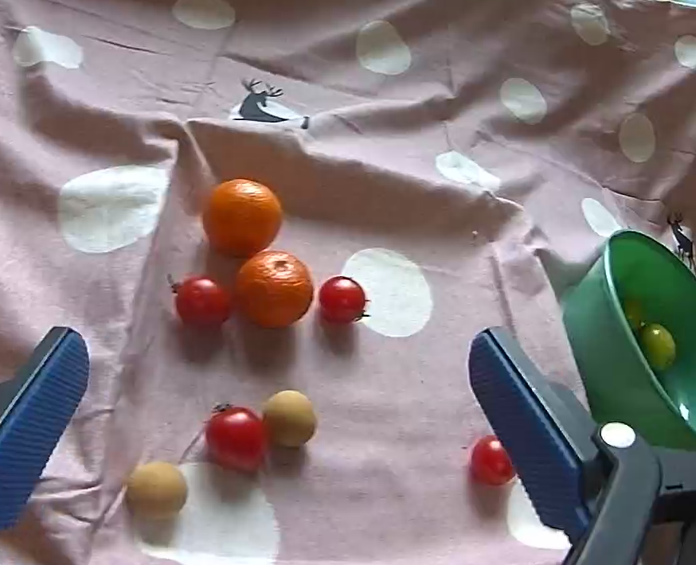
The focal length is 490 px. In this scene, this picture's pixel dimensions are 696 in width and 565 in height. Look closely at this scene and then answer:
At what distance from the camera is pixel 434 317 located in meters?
0.331

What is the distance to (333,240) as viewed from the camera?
0.336 meters

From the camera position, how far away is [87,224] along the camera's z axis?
0.239 meters

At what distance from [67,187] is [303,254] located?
155 mm

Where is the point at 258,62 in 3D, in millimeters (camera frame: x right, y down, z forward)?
(-82, -206, 421)

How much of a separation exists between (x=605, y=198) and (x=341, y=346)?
44.6 centimetres

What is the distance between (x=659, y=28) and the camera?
580mm

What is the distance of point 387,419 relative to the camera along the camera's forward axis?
27.2cm

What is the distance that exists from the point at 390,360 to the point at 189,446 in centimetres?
13.1

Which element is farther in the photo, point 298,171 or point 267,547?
point 298,171

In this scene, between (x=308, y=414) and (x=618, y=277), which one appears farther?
(x=618, y=277)

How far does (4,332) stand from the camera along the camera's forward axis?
18.6 centimetres

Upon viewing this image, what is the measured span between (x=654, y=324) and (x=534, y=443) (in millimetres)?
404

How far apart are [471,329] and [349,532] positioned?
0.540 feet

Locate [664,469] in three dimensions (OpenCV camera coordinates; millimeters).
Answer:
(54, 34, 66)

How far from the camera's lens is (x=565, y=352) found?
314 mm

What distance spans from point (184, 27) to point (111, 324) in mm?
343

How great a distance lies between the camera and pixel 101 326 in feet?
0.666

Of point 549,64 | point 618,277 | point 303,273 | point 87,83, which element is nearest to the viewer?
point 303,273

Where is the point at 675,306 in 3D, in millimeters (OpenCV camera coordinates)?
(316, 38, 395)

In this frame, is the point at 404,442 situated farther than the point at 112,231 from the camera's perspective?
Yes

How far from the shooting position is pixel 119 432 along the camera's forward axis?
0.191 meters

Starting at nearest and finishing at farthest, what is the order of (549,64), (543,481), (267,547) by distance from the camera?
(543,481) → (267,547) → (549,64)
